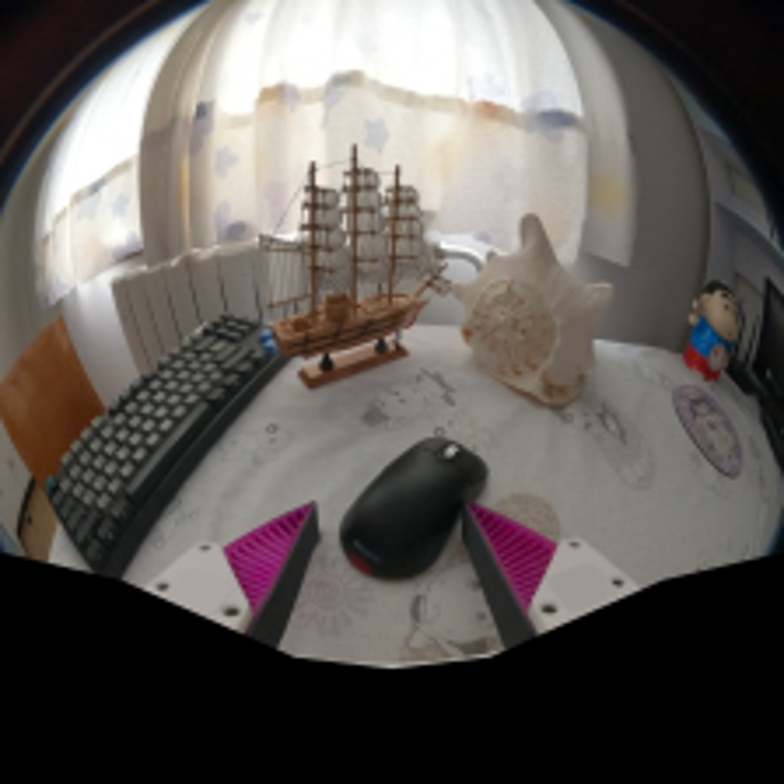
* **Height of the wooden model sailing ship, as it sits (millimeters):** 199
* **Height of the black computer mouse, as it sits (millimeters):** 31
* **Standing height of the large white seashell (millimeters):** 163
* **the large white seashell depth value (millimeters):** 298
